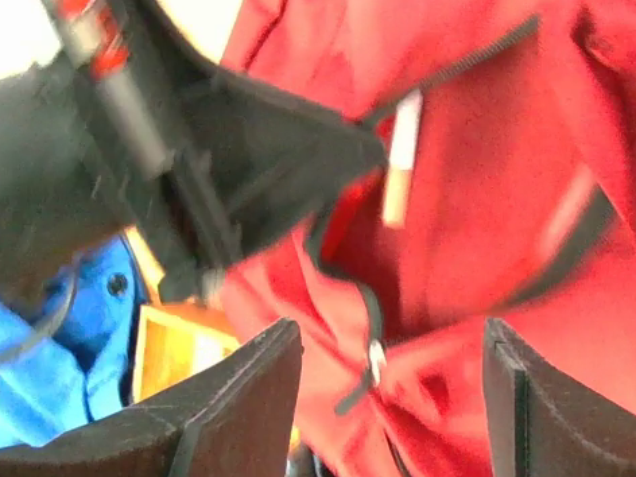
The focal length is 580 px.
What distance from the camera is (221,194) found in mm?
209

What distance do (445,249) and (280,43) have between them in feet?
0.526

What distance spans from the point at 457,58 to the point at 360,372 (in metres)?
0.158

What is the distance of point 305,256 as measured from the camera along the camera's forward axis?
27.7 centimetres

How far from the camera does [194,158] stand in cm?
18.5

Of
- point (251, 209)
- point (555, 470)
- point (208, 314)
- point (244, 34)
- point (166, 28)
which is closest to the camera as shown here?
point (555, 470)

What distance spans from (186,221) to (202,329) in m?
0.254

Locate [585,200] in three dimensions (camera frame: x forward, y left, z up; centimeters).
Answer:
(23.2, -11.3, 1.7)

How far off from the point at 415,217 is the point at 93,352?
0.359 m

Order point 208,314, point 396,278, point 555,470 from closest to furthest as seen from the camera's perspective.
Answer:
point 555,470 < point 396,278 < point 208,314

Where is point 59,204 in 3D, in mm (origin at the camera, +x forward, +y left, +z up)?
(175, 71, 9)

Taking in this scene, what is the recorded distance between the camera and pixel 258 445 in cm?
10.6

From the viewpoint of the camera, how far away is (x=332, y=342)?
1.008 feet

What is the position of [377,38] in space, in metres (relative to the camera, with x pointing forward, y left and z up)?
(0.248, -0.026, 0.085)

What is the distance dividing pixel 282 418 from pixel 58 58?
105mm

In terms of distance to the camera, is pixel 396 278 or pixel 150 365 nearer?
pixel 396 278

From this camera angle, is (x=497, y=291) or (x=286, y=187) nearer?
(x=286, y=187)

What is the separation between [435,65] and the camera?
230mm

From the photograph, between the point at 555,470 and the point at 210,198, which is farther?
the point at 210,198

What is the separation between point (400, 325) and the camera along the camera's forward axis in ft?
0.970

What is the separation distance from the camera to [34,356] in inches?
20.45

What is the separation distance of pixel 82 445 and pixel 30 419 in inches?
20.69

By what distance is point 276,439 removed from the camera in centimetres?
11.9
